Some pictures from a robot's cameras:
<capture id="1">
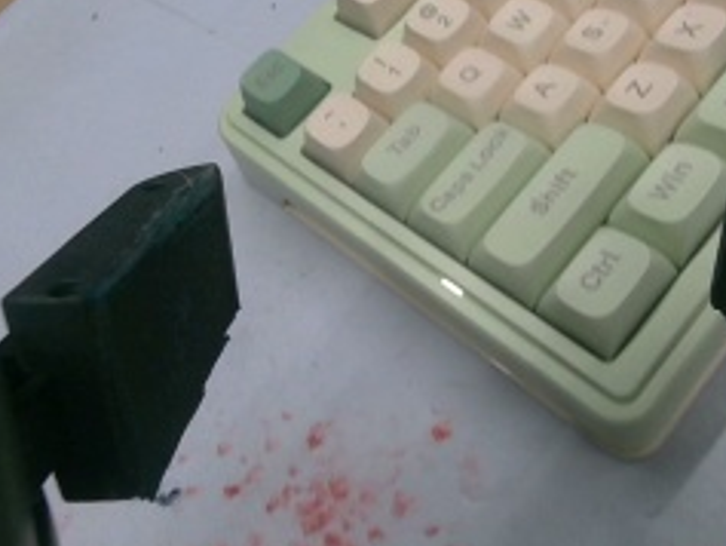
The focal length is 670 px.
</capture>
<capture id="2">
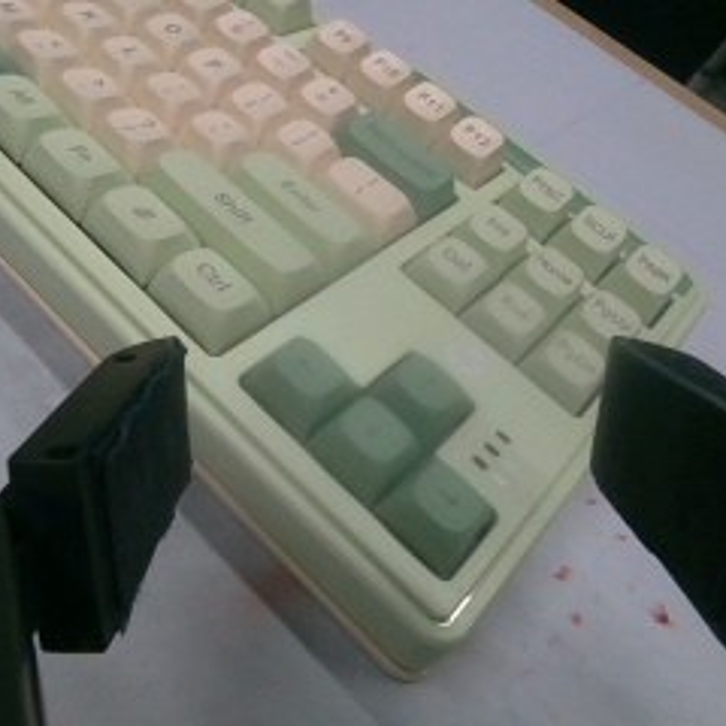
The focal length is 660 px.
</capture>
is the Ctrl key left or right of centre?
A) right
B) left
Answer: B
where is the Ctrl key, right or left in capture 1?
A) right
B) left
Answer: A
